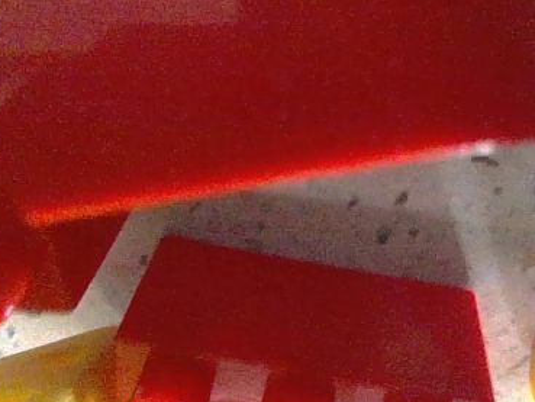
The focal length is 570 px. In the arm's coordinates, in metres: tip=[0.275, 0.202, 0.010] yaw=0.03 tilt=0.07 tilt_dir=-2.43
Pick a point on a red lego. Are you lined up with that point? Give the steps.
Red lego: at (270, 369)
Where the gripper would land: (336, 354)
Error right in the image ≈ -0.008 m
Error up in the image ≈ 0.016 m (measured in the arm's xy plane; from this camera angle, the point appears below the landing spot)
Image right, in the arm's axes = (cos(yaw), sin(yaw)) = (cos(0.03), sin(0.03)) = (1.000, 0.030)
Image up, in the arm's axes = (-sin(yaw), cos(yaw)) = (-0.030, 1.000)
Move = error right * image right + error up * image up = -0.008 * (1.000, 0.030) + 0.016 * (-0.030, 1.000) = (-0.008, 0.016) m
Goal = tip + move = (0.275, 0.202) + (-0.008, 0.016) = (0.267, 0.218) m
Distance to move = sqrt((-0.008)^2 + 0.016^2) = 0.018 m
Lined up (within 0.02 m)? 0.018 < 0.02, so yes
